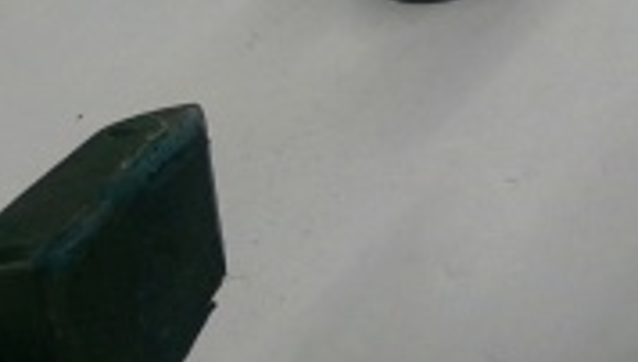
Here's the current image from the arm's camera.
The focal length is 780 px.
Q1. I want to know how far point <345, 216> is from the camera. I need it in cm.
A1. roughly 17.1 cm

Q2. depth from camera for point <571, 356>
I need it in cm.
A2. roughly 12.8 cm

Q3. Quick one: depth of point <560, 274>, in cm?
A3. roughly 13.8 cm

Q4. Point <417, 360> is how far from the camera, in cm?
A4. roughly 14.2 cm

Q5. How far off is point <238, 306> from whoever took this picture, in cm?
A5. roughly 17.0 cm

